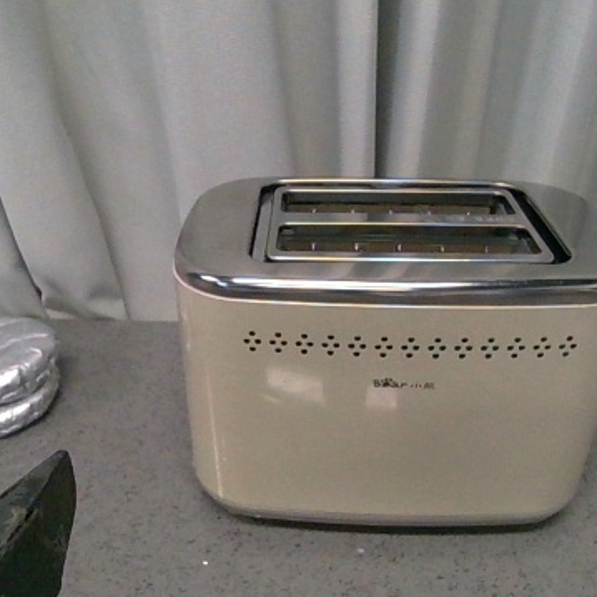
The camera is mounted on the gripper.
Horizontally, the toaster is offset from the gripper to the right.
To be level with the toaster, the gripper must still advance 0.210 m.
